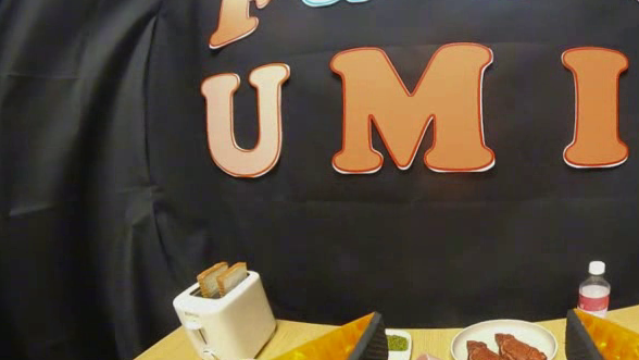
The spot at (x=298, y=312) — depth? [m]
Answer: The camera is 0.862 metres from the spot at (x=298, y=312).
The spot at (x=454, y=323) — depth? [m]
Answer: The camera is 0.702 metres from the spot at (x=454, y=323).
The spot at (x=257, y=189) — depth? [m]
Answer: The camera is 0.851 metres from the spot at (x=257, y=189).
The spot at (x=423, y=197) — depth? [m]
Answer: The camera is 0.696 metres from the spot at (x=423, y=197).
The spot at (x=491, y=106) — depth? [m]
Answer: The camera is 0.617 metres from the spot at (x=491, y=106).
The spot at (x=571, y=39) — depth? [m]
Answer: The camera is 0.533 metres from the spot at (x=571, y=39).
